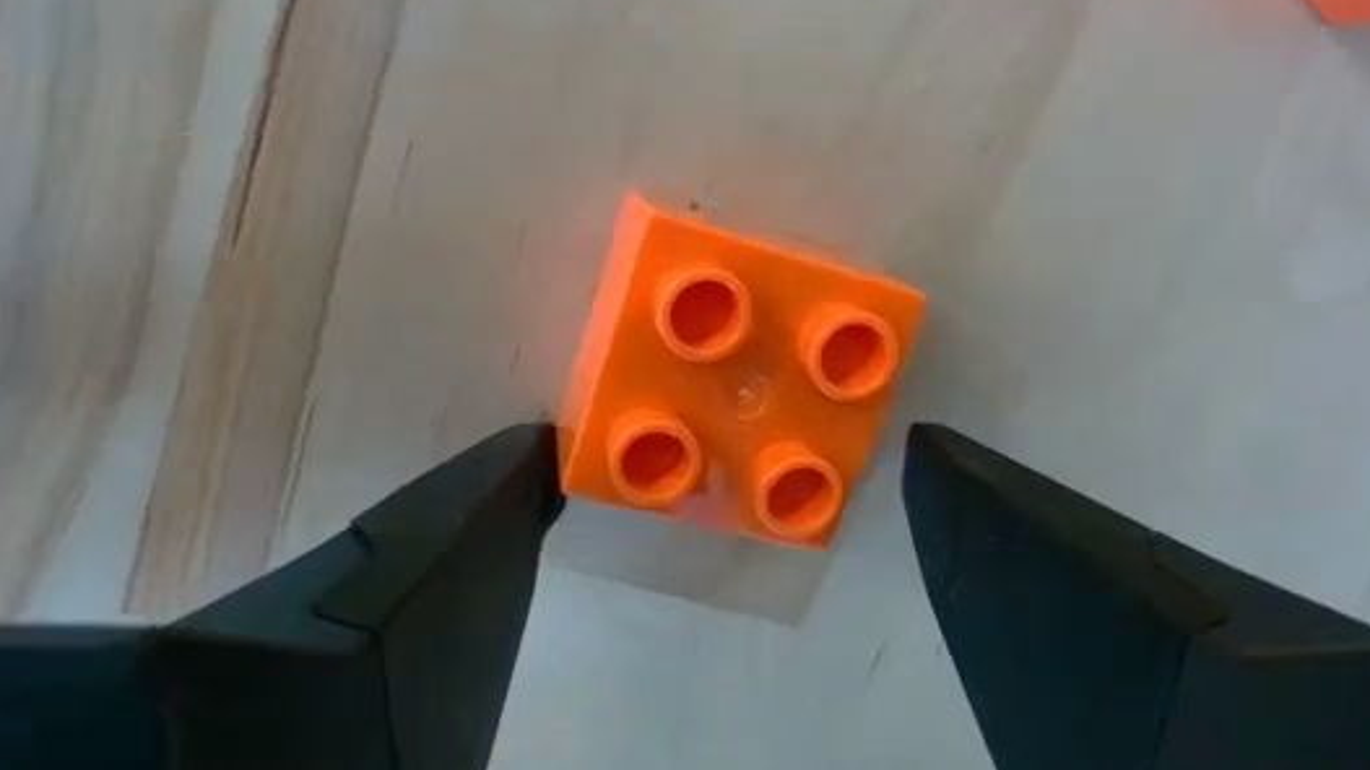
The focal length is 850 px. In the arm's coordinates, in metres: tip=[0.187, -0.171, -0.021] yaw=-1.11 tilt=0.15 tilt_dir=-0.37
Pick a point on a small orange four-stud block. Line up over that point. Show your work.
Small orange four-stud block: at (739, 407)
Where the gripper would land: (739, 467)
Error right in the picture ~ -0.004 m
Error up in the picture ~ 0.014 m
Picture right, in the arm's axes = (cos(yaw), sin(yaw)) = (cos(-1.11), sin(-1.11)) = (0.445, -0.896)
Picture up, in the arm's axes = (-sin(yaw), cos(yaw)) = (0.896, 0.445)
Move = error right * picture right + error up * picture up = -0.004 * (0.445, -0.896) + 0.014 * (0.896, 0.445) = (0.011, 0.010) m
Target = tip + move = (0.187, -0.171) + (0.011, 0.010) = (0.198, -0.161) m
Distance to move = sqrt(0.011**2 + 0.010**2) = 0.015 m
Lined up before the move (within 0.02 m)? 0.015 < 0.02, so yes
